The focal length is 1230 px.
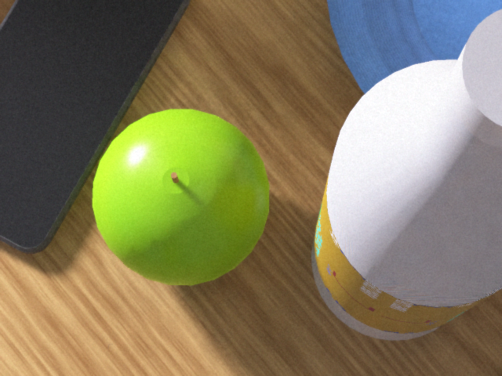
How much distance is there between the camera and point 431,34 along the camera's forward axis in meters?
0.586

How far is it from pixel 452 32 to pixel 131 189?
182 millimetres

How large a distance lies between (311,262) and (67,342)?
4.67 inches

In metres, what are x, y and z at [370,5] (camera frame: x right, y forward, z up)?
(0.057, 0.581, 0.087)

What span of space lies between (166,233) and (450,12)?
186 mm

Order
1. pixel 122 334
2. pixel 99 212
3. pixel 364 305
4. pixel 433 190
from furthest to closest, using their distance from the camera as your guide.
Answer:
pixel 122 334 → pixel 99 212 → pixel 364 305 → pixel 433 190

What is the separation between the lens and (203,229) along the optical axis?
0.506 metres

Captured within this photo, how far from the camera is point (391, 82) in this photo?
1.258ft

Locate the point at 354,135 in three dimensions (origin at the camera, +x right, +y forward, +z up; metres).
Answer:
(0.032, 0.379, 0.016)

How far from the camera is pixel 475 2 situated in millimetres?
589

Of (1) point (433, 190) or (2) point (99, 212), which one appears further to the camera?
(2) point (99, 212)

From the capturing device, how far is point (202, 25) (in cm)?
59.3

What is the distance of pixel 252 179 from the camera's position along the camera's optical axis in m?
0.518

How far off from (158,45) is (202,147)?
0.301ft

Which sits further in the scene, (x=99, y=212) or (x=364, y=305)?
(x=99, y=212)

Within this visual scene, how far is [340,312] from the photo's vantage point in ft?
1.782

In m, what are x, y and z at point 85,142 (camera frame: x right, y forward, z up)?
(-0.077, 0.573, 0.021)

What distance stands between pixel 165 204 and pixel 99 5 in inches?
5.17

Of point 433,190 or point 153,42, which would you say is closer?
point 433,190

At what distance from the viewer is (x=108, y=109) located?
0.576 meters

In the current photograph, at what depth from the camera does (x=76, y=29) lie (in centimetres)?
58.4

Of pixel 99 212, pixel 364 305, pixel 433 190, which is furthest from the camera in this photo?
pixel 99 212

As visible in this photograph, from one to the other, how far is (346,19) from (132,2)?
10.3cm
